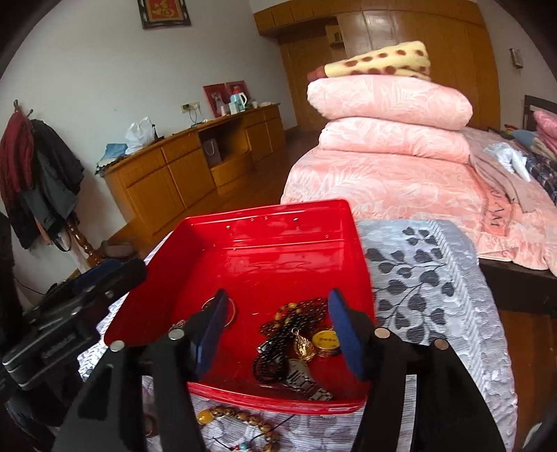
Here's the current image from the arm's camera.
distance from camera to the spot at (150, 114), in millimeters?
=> 1511 millimeters
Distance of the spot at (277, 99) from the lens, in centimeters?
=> 309.7 centimeters
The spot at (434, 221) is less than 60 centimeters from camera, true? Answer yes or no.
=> Yes
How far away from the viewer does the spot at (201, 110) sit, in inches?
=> 78.3 inches
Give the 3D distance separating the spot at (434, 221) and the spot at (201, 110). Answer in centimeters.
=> 247.0 centimeters
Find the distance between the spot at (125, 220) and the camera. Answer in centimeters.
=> 154.5 centimeters
